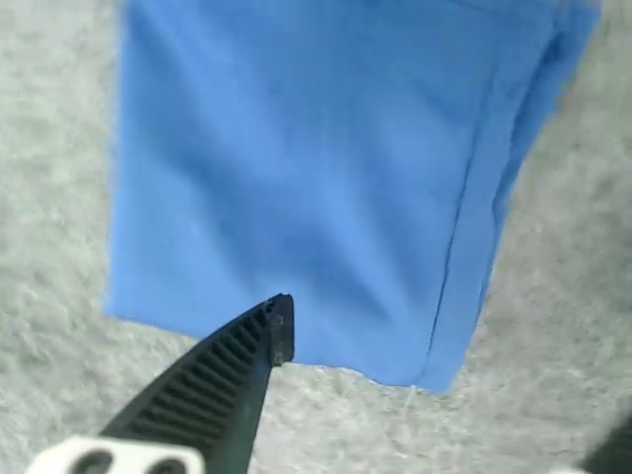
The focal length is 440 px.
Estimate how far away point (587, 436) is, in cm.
22.8
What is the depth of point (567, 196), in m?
0.182
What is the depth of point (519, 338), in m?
0.208
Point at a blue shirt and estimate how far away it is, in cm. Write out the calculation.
Position in the image: (316, 168)
Edges: (114, 174), (508, 195)
Span in pixels = √((508 - 114)² + (195 - 174)²) = 395 px
Actual span ≈ 16.5 cm
Distance = focal length × actual span / span in pixels = 440 × 16.5 / 395 = 18.4 cm
